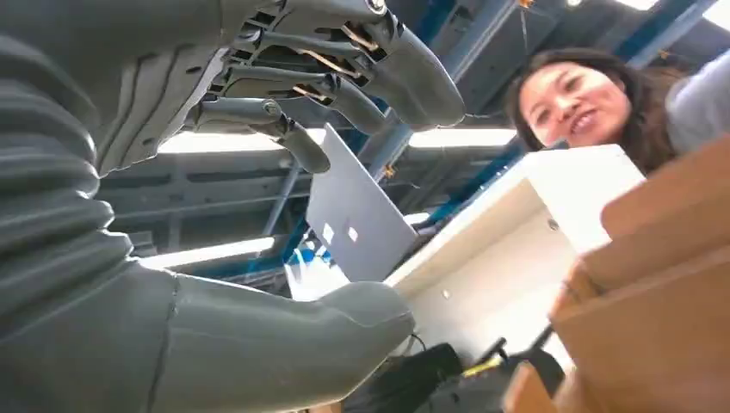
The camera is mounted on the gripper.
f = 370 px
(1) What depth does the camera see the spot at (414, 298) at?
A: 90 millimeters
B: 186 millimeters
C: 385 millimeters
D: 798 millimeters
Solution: D
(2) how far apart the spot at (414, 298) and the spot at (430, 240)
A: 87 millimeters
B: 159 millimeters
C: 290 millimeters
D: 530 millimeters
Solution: C
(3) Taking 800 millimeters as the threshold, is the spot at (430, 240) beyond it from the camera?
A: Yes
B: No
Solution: B
